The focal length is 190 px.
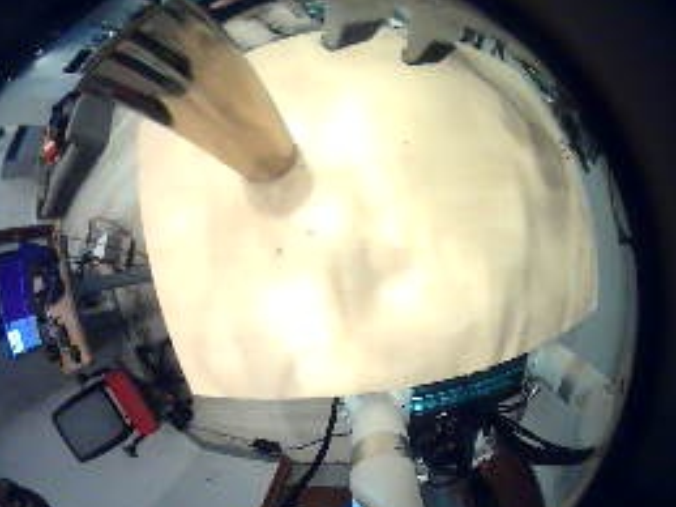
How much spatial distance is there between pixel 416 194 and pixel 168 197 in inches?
17.93

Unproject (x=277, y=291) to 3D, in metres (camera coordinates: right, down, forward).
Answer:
(-0.095, 0.059, 0.301)

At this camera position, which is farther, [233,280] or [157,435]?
[157,435]

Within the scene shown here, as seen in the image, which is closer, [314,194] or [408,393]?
[314,194]

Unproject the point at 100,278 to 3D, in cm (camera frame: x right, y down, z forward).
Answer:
(-115.5, 3.3, 50.5)

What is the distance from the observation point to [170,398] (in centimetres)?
87.9

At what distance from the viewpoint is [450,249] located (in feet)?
0.986

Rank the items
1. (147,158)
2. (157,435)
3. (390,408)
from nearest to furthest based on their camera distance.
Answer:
1. (390,408)
2. (147,158)
3. (157,435)

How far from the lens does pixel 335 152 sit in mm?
306

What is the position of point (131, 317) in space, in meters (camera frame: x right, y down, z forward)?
(-1.756, 0.457, 1.006)

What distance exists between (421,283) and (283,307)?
0.220m

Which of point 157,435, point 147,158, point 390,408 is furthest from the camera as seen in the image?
point 157,435

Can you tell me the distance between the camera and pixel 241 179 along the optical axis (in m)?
0.307

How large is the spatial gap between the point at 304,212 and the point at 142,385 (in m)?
1.420

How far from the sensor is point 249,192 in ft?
1.004

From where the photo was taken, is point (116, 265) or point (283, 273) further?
point (116, 265)

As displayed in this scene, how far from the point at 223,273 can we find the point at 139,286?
154.0cm

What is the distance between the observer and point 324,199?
30.4 centimetres

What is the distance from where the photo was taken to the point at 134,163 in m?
1.063

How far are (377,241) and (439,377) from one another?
0.847 ft

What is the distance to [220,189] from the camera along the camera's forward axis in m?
0.307

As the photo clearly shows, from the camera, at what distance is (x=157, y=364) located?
3.156ft

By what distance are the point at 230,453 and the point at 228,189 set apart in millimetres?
2042
